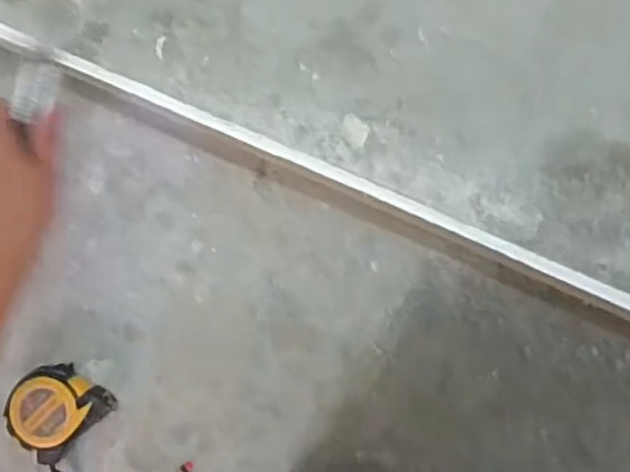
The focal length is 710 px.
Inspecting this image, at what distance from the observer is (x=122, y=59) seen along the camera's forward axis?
0.593 m

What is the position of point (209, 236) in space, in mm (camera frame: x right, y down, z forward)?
(-89, 1, 591)

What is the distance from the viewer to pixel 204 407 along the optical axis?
1.921 feet

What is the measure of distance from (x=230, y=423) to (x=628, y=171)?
366 millimetres

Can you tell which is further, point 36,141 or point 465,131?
point 465,131

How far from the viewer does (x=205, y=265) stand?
58.9 centimetres

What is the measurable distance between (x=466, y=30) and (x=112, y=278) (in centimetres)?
34.2

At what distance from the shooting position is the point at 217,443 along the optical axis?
0.585 meters

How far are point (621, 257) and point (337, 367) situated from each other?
0.752 feet

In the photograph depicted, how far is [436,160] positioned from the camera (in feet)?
1.973

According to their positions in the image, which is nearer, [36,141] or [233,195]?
[36,141]

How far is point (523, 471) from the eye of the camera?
1.945ft

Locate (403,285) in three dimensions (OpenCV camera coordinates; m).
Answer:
(0.067, 0.042, 0.597)

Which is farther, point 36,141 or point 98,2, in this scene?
point 98,2

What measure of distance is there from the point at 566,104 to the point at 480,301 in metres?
0.163

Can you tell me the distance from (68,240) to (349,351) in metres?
0.253

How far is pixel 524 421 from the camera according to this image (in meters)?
0.593

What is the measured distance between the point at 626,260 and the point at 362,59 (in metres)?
0.255

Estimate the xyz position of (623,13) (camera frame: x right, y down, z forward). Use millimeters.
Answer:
(224, -165, 616)

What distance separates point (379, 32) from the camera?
60.3 centimetres

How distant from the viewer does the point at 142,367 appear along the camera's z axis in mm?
585
